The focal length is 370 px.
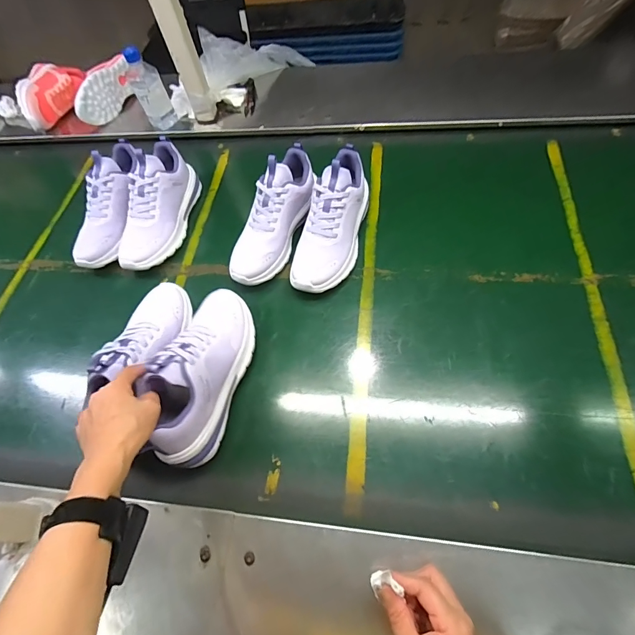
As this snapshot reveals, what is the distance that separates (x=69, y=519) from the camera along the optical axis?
31.4cm

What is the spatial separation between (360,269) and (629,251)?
118.2 centimetres

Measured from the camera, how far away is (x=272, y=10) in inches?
70.36

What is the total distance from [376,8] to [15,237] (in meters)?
1.861

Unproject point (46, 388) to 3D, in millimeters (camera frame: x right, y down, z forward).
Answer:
(-447, 117, 612)

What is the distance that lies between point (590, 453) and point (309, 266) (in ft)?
1.543

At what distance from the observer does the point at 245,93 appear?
924 millimetres

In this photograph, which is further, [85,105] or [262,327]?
[85,105]

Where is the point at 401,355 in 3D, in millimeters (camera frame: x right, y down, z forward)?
(129, 59, 570)

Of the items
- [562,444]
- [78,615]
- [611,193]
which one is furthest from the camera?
[611,193]

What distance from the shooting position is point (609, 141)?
118.1 cm

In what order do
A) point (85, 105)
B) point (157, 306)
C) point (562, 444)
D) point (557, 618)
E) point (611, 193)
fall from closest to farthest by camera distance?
point (557, 618) → point (562, 444) → point (157, 306) → point (85, 105) → point (611, 193)

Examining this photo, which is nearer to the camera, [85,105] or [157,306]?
[157,306]

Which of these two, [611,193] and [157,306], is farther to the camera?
[611,193]

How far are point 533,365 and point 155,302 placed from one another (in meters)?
0.583

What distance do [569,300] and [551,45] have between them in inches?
89.13

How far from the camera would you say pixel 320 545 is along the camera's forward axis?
17.49 inches

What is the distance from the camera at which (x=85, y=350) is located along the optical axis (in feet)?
2.137

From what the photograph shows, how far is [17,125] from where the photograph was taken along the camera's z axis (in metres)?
1.050

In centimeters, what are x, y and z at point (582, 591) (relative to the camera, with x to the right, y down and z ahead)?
(28.7, 29.6, 40.2)

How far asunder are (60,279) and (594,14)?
2796 millimetres

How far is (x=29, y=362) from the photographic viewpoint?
2.101ft

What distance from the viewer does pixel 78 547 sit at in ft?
0.988
